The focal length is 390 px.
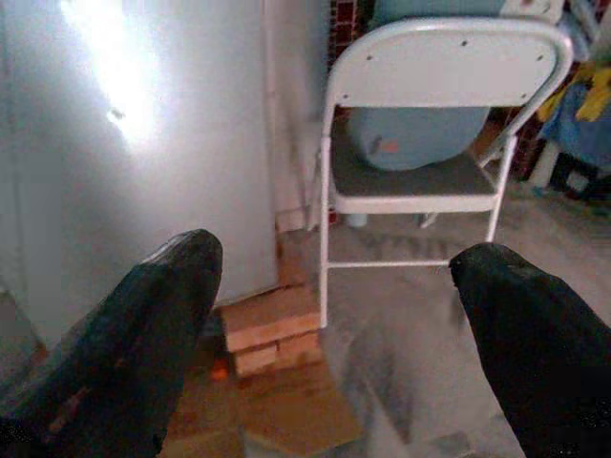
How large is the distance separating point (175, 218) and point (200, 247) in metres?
0.57

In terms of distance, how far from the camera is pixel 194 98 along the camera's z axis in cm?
54.2

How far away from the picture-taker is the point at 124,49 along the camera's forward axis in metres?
0.47

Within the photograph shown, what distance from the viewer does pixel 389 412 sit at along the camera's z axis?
83.6cm

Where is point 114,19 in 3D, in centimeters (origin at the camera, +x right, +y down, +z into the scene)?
(-22.6, -24.4, 45.3)

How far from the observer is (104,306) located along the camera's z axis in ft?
0.21

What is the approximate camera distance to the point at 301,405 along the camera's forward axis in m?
0.83

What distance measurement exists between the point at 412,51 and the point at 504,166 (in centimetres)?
39.2

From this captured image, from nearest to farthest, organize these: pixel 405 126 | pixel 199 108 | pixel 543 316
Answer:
pixel 543 316
pixel 199 108
pixel 405 126

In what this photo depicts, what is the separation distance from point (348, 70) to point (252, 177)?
9.44 inches

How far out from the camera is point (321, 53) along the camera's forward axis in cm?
98.9

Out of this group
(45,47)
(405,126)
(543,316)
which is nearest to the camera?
(543,316)

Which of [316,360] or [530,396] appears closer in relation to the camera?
[530,396]

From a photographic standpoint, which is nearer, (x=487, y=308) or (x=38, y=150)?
(x=487, y=308)

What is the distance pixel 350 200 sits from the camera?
81.5 cm

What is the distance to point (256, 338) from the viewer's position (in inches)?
31.73

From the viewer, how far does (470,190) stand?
32.92 inches

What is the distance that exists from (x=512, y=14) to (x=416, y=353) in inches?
28.65

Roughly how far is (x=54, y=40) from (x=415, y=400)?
35.57 inches

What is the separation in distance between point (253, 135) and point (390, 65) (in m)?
0.25

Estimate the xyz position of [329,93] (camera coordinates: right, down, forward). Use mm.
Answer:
(43, -237, 687)

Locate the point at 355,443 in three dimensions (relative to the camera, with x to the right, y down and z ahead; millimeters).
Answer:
(103, 446, 790)

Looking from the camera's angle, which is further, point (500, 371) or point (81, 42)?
point (81, 42)
